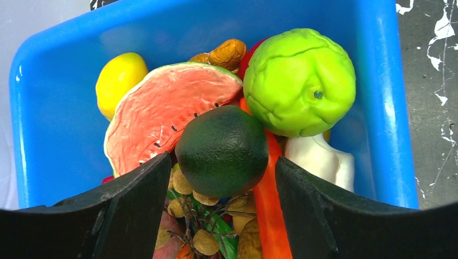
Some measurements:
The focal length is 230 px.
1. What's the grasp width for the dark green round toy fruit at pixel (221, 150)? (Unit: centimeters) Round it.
roughly 5 cm
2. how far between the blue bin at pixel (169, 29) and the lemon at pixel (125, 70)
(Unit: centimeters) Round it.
roughly 6 cm
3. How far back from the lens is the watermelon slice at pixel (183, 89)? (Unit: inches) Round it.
roughly 7 in
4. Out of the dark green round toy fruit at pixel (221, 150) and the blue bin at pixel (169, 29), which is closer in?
the dark green round toy fruit
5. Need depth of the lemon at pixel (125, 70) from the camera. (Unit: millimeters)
roughly 209 mm
